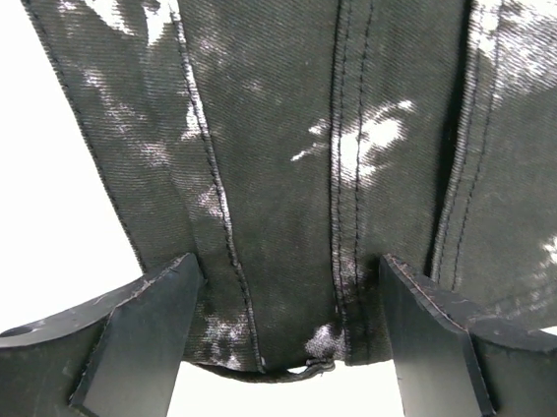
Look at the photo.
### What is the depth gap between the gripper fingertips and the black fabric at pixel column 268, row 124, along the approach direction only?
around 1.9 centimeters

